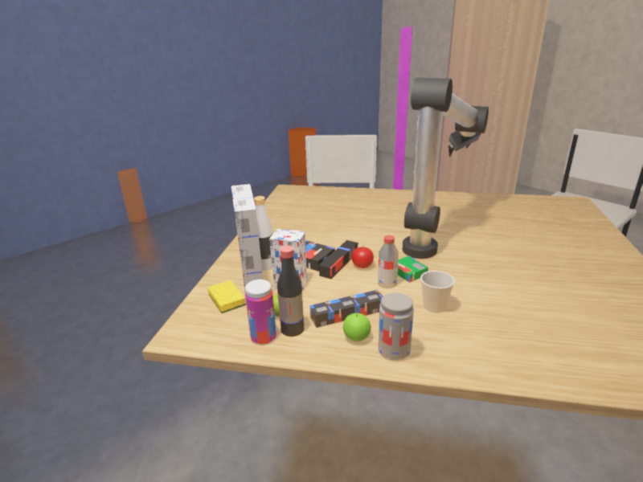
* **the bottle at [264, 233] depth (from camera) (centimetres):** 132
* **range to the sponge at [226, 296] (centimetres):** 120
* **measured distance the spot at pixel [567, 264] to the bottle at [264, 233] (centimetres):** 94
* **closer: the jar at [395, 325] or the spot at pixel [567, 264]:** jar at [395, 325]
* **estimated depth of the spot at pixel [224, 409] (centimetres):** 187
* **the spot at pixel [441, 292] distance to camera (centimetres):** 112
